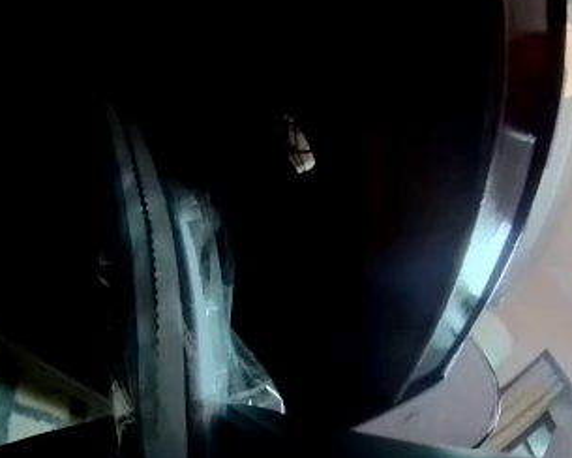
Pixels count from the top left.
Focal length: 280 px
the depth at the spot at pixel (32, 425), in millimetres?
124 millimetres.
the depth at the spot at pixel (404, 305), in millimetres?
200 millimetres.
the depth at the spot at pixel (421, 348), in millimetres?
211 millimetres.
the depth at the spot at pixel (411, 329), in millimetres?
206 millimetres.
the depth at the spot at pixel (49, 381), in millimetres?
162 millimetres.
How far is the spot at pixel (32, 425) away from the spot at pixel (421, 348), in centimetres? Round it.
About 30 centimetres.
